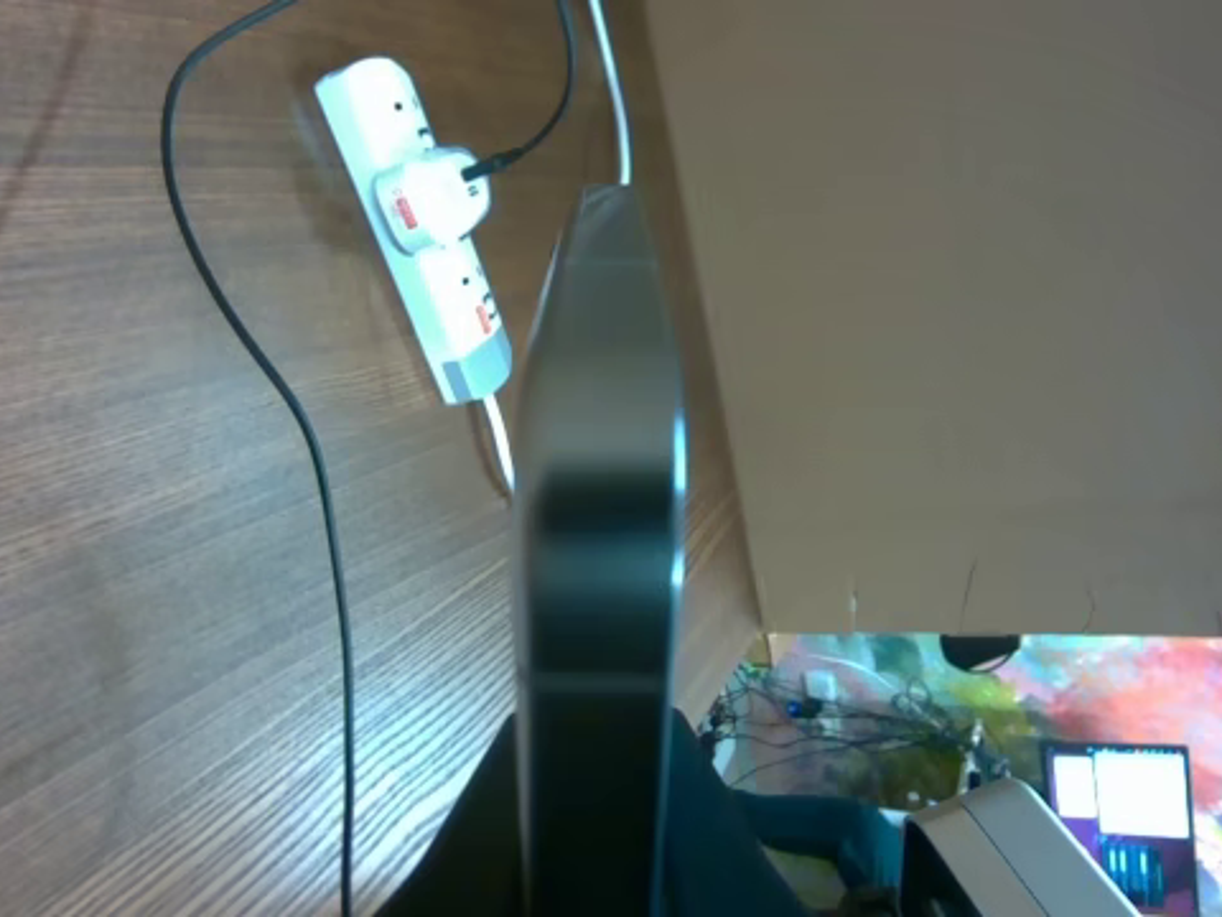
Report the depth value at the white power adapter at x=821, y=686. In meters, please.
2.523
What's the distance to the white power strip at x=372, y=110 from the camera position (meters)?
0.460
